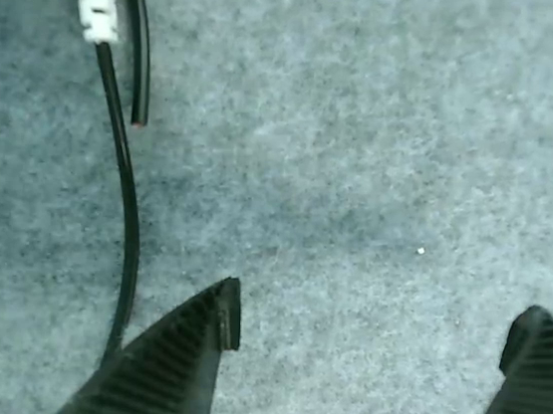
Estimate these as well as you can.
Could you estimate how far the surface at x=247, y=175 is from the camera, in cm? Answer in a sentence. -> Along the camera's viewing axis, the surface at x=247, y=175 is 13.5 centimeters out.
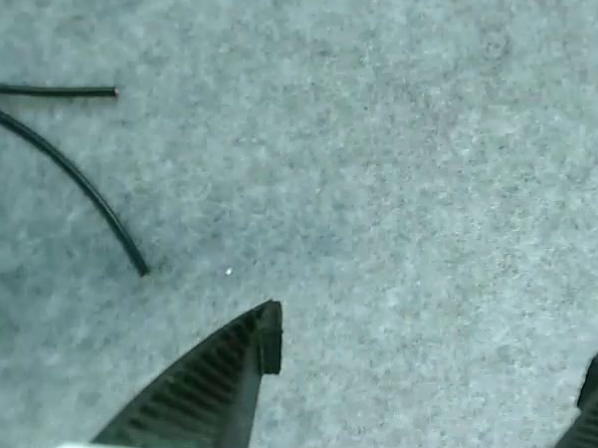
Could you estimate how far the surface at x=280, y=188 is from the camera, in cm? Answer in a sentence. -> Along the camera's viewing axis, the surface at x=280, y=188 is 17.8 centimeters out.
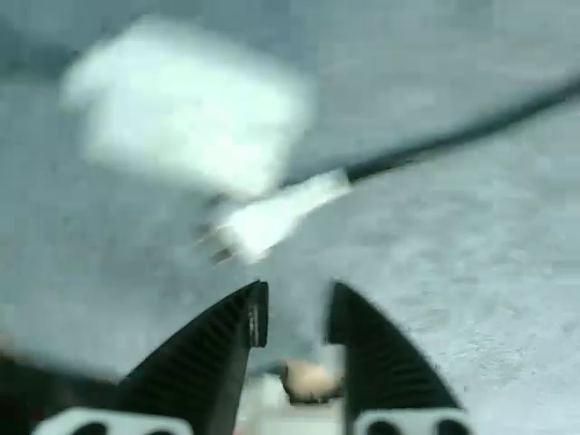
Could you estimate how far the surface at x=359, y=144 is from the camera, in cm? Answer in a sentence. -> Along the camera's viewing axis, the surface at x=359, y=144 is 12.6 centimeters out.
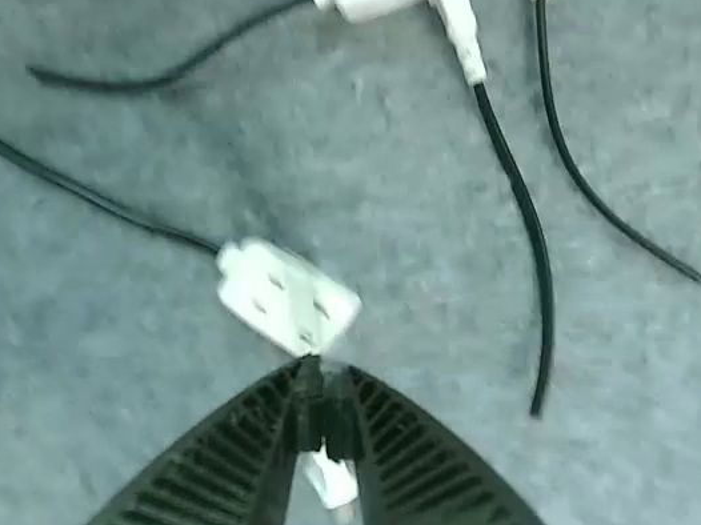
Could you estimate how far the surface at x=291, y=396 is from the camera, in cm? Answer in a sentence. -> Along the camera's viewing axis, the surface at x=291, y=396 is 11.7 centimeters out.
